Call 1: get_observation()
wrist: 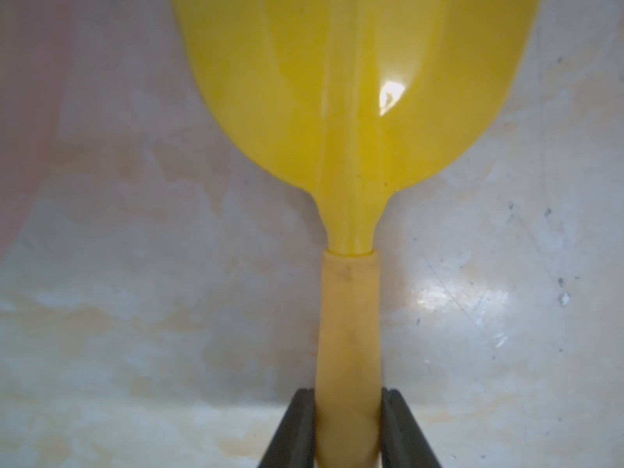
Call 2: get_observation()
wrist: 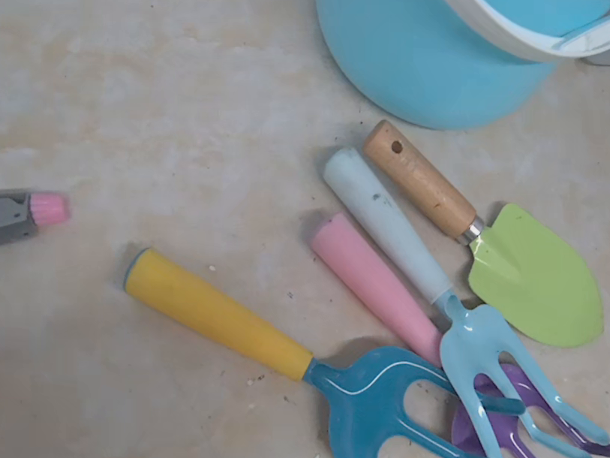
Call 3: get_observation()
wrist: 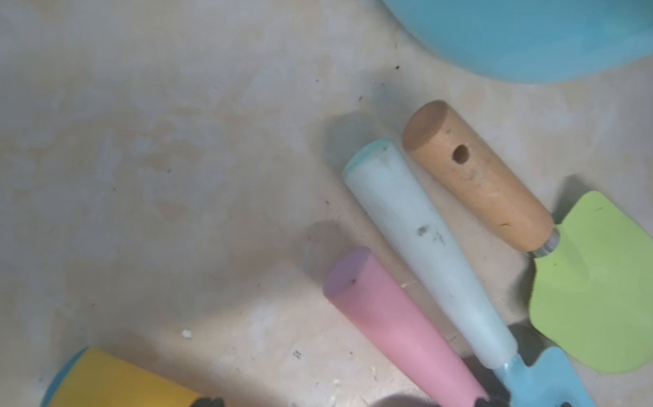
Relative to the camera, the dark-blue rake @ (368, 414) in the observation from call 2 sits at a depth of 24.8 centimeters.
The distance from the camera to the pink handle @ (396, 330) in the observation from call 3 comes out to 13.9 centimeters.
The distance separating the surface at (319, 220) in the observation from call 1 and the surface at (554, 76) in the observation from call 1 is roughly 7.3 centimeters.
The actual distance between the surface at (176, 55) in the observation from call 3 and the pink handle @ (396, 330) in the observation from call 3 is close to 13.0 centimeters.
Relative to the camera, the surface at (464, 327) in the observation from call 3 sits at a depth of 15.0 centimeters.
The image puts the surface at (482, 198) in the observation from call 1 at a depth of 7.4 centimeters.
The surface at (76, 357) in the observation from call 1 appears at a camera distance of 10.0 centimeters.
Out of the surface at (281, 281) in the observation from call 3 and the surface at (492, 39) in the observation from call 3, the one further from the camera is the surface at (281, 281) in the observation from call 3.
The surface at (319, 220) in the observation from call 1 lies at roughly 8.0 centimeters from the camera.
